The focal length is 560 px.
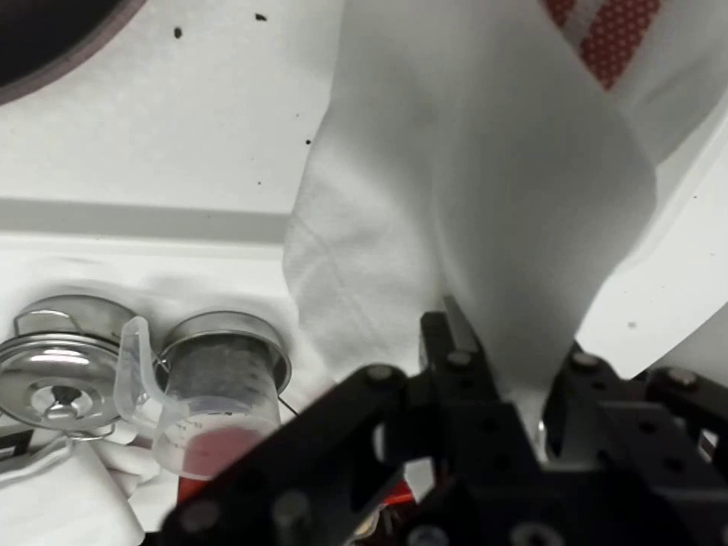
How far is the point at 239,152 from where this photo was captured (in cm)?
31.2

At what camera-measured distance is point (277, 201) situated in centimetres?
33.7

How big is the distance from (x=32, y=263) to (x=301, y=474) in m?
0.323

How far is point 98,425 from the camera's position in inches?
16.39

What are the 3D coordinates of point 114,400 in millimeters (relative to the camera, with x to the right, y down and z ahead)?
(-159, 82, 362)

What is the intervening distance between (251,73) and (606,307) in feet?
1.126

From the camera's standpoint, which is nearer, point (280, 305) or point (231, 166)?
point (231, 166)

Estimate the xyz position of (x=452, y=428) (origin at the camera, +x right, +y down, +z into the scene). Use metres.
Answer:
(0.016, 0.028, 0.098)

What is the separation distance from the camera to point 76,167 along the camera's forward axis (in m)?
0.307

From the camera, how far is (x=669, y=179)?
350 millimetres

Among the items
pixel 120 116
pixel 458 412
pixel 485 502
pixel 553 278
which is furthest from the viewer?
pixel 120 116

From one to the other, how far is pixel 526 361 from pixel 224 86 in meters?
0.221

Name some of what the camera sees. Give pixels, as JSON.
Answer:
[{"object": "towel", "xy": [520, 175]}]

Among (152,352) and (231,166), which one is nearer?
(231,166)

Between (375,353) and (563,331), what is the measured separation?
0.066m

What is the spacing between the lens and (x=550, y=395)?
0.130 metres

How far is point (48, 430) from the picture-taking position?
452 millimetres

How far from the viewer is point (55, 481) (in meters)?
0.449
